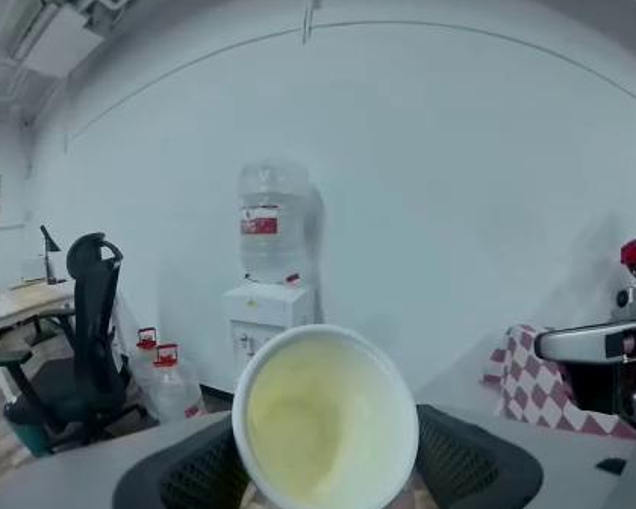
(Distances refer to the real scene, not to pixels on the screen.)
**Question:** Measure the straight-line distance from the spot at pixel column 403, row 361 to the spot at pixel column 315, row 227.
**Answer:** About 73 cm, straight-line.

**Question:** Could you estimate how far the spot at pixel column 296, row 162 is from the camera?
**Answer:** Maybe 84 cm.

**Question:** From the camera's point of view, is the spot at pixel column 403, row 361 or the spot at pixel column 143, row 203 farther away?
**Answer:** That's the spot at pixel column 143, row 203.

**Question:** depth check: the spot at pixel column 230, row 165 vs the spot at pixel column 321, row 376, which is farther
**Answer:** The spot at pixel column 230, row 165.

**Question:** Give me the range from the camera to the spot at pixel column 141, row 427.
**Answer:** Roughly 90 cm from the viewpoint.

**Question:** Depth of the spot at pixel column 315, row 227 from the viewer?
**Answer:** The depth is 100 cm.

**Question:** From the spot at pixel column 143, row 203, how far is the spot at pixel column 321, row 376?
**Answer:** 163 cm or so.

